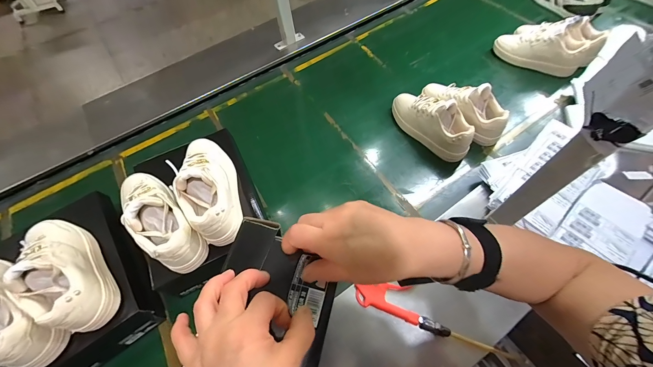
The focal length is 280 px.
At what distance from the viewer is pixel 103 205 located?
2.019 ft

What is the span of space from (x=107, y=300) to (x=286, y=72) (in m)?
0.797

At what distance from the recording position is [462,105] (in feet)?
2.314

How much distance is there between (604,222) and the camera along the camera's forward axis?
0.594m

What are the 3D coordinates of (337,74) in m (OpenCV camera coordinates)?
(0.037, -0.371, 0.947)

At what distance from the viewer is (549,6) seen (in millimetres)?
1054

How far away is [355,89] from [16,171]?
102.2 centimetres

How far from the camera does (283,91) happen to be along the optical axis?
93.8cm

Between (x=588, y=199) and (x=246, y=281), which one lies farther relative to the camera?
(x=588, y=199)

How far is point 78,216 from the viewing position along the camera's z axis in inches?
22.89

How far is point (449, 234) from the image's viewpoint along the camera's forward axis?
0.245 meters

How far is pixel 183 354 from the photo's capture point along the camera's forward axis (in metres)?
0.228

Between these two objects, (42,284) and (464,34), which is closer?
(42,284)

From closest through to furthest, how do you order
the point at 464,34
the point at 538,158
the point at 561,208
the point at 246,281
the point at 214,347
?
1. the point at 214,347
2. the point at 246,281
3. the point at 561,208
4. the point at 538,158
5. the point at 464,34

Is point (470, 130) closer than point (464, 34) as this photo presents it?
Yes

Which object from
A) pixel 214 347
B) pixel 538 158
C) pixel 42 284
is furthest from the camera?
pixel 538 158

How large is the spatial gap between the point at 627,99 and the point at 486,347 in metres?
0.435

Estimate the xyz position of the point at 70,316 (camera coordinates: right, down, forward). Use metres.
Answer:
(-0.392, 0.204, 0.424)

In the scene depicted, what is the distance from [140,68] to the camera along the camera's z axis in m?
2.054

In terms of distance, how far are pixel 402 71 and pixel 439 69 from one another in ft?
0.470

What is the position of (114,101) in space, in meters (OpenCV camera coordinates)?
(-0.696, -0.271, 0.912)

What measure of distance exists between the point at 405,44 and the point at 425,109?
1.300ft

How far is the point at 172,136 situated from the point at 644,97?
981 mm
